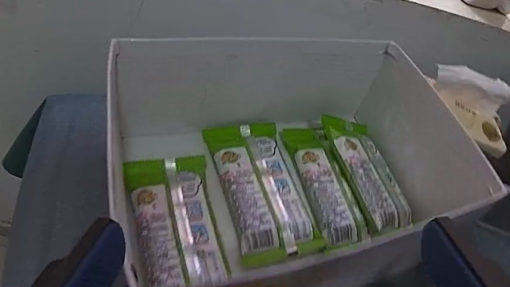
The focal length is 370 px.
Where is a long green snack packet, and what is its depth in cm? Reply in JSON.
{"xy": [336, 212], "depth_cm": 33.2}
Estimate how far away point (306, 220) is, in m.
0.320
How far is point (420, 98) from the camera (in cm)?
35.1
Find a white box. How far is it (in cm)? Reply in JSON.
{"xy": [170, 88], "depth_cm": 32.4}
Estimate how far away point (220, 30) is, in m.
0.464
